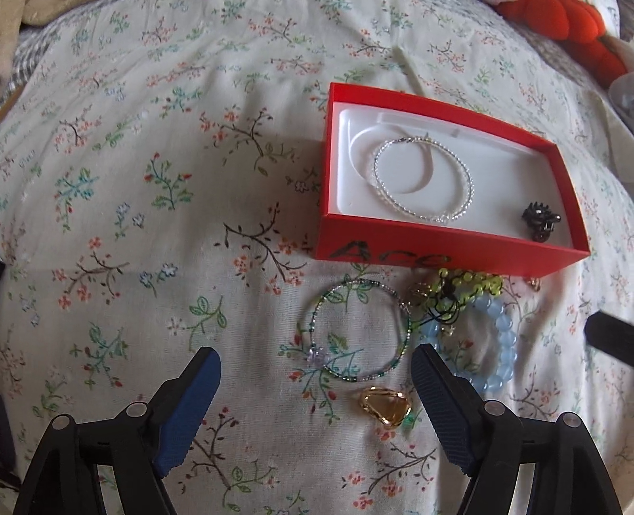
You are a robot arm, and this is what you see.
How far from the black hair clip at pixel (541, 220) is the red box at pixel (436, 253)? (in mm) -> 81 mm.
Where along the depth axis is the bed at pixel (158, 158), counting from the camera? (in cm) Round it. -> 17 cm.
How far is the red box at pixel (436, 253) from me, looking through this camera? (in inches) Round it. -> 6 in.
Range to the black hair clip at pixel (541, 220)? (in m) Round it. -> 0.14 m.
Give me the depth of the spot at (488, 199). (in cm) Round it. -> 16 cm.
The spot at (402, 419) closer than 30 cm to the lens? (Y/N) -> Y.
